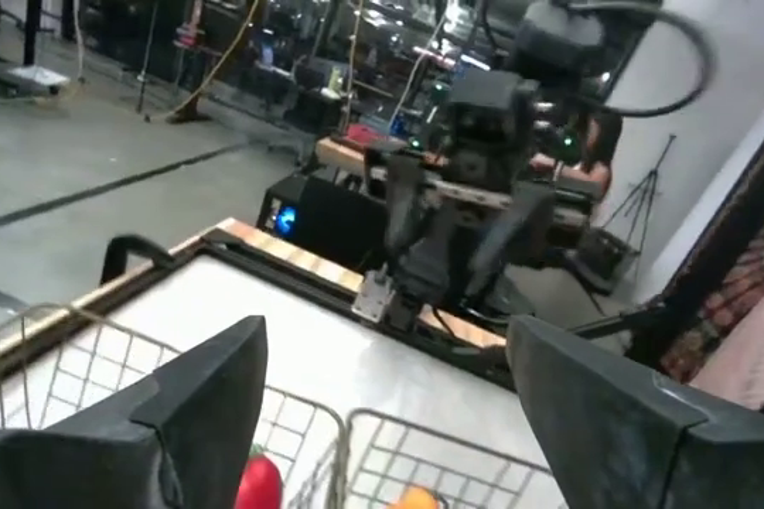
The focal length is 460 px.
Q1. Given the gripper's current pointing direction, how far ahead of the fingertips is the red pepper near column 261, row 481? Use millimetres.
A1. Approx. 180 mm.

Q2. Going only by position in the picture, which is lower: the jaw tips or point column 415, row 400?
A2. In the picture, point column 415, row 400 appears lower than the jaw tips.

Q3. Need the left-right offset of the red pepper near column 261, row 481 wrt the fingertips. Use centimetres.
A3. 7.7 cm left, roughly.

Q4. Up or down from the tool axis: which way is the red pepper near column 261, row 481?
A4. It's down in the gripper's frame.

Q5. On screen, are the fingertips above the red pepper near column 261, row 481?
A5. Yes.

